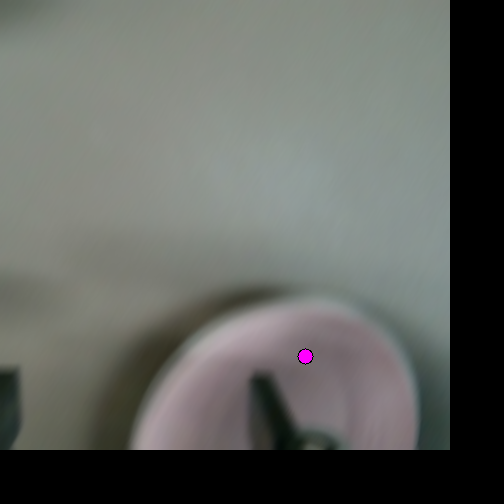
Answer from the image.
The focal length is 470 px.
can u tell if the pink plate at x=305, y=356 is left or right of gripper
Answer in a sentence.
The side of the gripper that the pink plate at x=305, y=356 is on is the right.

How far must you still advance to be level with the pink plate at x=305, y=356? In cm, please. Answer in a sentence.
In the pointing direction, the distance still to close between the jaws and the pink plate at x=305, y=356 is 11.9 cm.

